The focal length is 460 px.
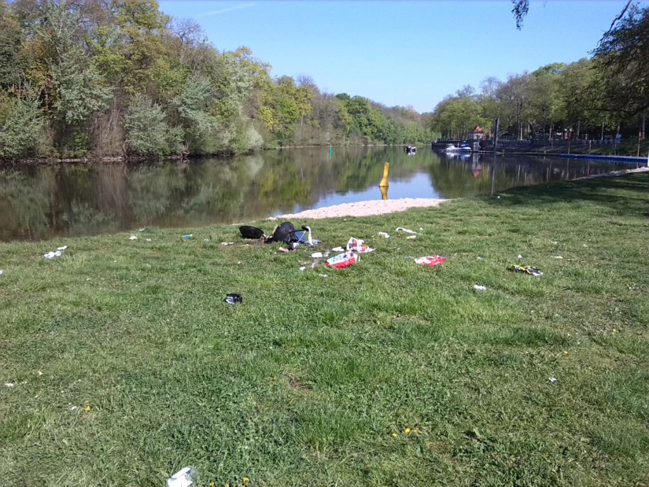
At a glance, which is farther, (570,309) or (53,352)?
(570,309)

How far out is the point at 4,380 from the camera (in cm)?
385

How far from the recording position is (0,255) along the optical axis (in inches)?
349

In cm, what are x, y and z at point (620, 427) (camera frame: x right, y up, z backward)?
(204, -127, -320)

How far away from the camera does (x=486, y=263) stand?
7.47m

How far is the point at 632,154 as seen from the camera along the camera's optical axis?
53.7m

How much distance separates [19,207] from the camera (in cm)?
1947

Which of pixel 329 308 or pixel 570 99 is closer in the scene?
pixel 329 308

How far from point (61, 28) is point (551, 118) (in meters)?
64.4

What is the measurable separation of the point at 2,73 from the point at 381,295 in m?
46.0

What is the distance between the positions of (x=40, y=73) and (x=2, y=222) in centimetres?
3076

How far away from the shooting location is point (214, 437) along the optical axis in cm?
312

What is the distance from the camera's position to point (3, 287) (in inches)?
252

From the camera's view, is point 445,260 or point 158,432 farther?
point 445,260

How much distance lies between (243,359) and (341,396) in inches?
40.6

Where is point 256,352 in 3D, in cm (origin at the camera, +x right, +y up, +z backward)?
(-64, -102, -434)

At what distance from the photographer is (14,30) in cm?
3988

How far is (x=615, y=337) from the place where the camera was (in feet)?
15.3

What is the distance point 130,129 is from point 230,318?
46.5 metres

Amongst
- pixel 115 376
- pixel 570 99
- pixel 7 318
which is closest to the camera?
pixel 115 376

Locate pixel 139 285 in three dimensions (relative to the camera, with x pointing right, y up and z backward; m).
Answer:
(-2.58, -0.59, -6.46)

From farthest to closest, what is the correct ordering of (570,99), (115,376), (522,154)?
1. (522,154)
2. (570,99)
3. (115,376)

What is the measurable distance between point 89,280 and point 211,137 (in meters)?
51.8
